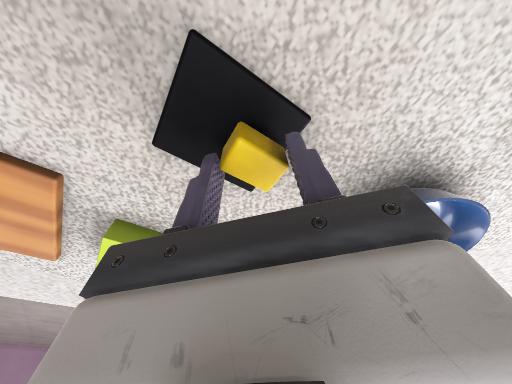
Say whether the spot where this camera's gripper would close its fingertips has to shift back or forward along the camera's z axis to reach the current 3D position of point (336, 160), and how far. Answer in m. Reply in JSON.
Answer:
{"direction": "forward", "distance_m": 0.030}

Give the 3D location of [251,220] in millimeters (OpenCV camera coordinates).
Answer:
(-2, 10, 67)

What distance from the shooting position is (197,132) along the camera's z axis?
0.508 feet

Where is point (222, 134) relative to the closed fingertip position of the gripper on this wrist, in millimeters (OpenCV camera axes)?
(-25, -18, 7)

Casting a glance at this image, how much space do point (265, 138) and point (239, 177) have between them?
0.037m

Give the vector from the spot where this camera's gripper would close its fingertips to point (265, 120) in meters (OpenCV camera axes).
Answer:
(0.010, -0.026, 0.000)

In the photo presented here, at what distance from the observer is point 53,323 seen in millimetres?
2592

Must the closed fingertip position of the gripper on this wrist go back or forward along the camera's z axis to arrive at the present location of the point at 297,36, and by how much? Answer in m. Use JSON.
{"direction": "back", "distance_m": 0.029}

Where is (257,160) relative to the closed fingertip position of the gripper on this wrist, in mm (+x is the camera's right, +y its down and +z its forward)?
(3, 7, -15)

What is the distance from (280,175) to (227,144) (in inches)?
1.83

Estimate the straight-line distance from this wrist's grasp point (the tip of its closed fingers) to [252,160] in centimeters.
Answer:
1.7

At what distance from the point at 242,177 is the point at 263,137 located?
3.5 cm

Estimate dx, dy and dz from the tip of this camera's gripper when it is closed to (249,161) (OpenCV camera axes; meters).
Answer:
(-0.002, 0.008, -0.015)

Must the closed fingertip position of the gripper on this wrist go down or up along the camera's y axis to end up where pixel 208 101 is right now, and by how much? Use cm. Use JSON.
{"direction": "up", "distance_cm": 3.7}

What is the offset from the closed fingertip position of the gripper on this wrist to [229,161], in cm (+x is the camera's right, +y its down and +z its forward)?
(-1.6, 0.8, -1.5)

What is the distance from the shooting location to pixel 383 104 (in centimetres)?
14.9

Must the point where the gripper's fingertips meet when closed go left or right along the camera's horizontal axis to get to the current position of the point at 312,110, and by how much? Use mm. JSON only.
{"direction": "right", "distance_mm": 46}

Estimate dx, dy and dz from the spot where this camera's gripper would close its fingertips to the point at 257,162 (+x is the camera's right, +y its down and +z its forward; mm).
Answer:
(3, 8, -14)

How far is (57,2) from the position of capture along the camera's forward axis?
10.8 centimetres

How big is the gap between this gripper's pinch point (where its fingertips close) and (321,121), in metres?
0.062
